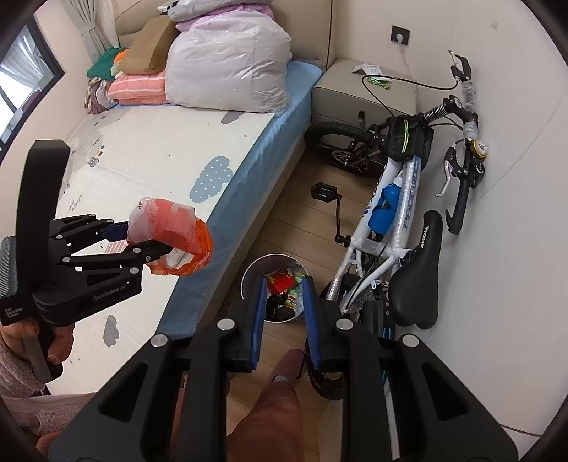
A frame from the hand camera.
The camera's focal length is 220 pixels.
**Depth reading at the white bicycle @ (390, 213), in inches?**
22.1 in.

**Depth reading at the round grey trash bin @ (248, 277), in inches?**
28.5 in.

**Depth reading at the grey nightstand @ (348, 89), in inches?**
29.0 in.

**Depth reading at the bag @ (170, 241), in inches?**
6.7 in.

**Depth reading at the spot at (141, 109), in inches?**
32.4 in.

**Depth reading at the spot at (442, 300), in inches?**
14.1 in.

